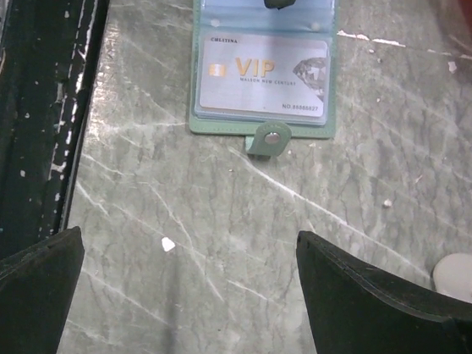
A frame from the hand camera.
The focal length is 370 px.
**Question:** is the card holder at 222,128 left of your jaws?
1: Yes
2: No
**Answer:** 2: No

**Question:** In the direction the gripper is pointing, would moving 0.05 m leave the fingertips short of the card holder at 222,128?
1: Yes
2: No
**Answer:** 1: Yes

